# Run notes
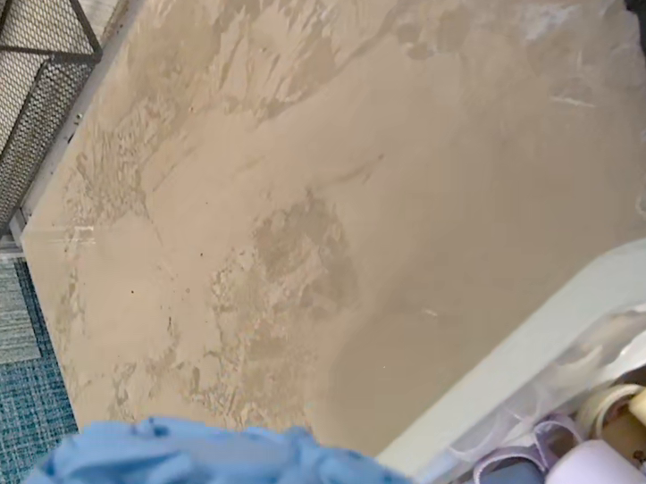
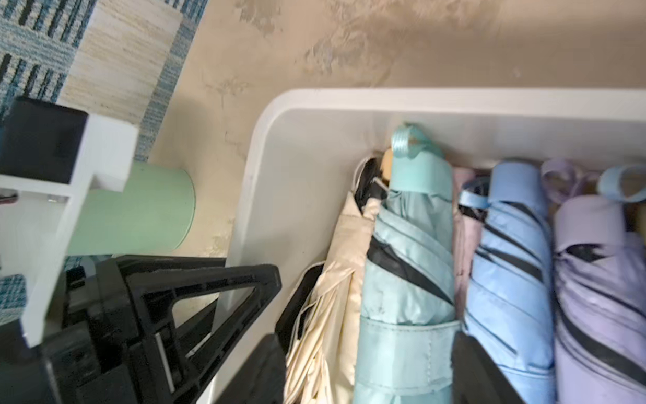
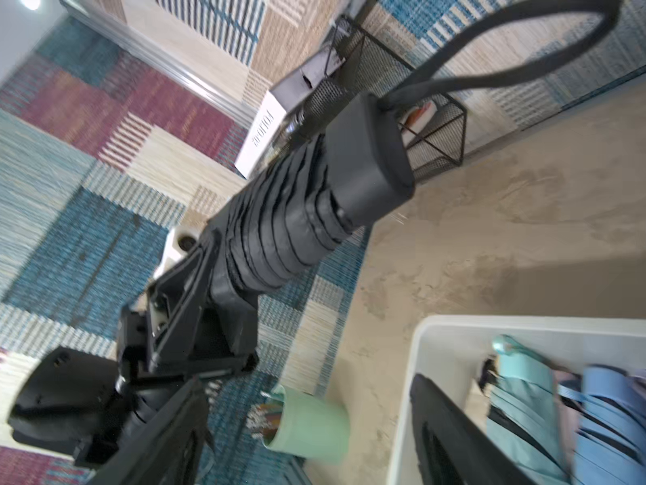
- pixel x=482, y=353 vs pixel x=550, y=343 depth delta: 3 in
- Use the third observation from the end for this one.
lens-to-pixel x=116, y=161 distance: 22 in
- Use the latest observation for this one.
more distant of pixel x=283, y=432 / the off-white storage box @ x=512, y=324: pixel x=283, y=432
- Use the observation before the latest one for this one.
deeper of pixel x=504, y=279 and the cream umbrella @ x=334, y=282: the cream umbrella @ x=334, y=282
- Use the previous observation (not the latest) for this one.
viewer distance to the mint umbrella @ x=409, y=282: 7 in
